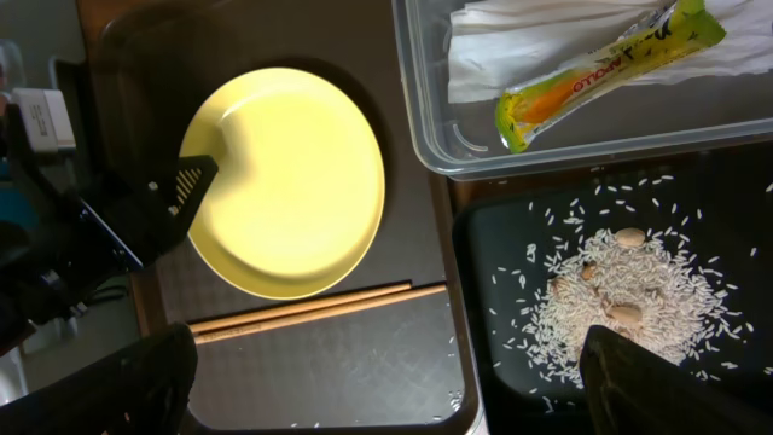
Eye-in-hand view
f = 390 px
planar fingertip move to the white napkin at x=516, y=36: 8.7 centimeters to the right, 7.2 centimeters up
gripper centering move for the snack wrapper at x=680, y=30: 17.3 centimeters to the right, 7.5 centimeters up
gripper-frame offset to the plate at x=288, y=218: 8.2 centimeters to the left, 6.8 centimeters down, 22.8 centimeters forward
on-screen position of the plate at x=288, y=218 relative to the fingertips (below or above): above
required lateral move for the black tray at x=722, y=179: right
